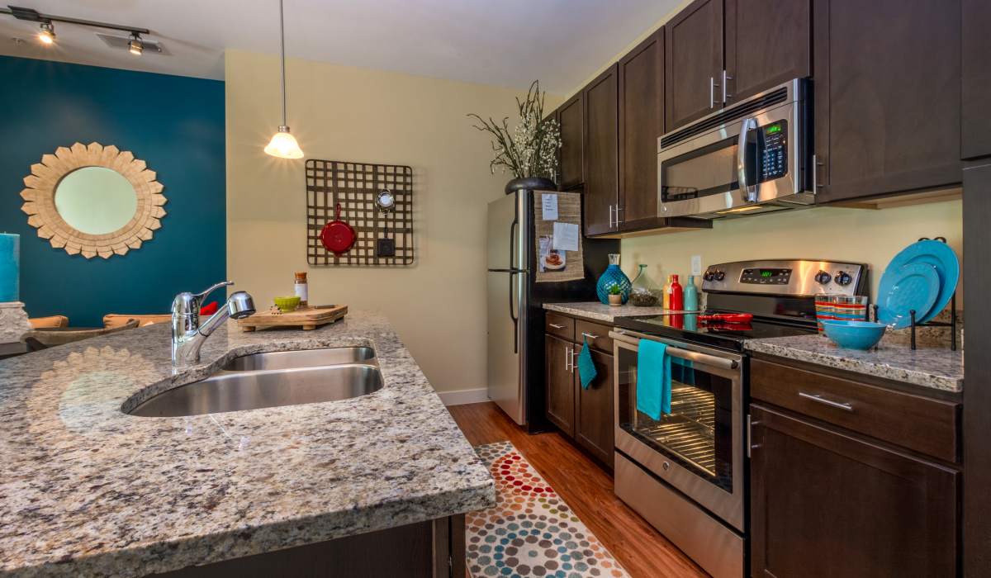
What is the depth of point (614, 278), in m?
2.850
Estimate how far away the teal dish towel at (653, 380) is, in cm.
178.4
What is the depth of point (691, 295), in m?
2.395
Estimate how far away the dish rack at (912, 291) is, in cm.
122.2
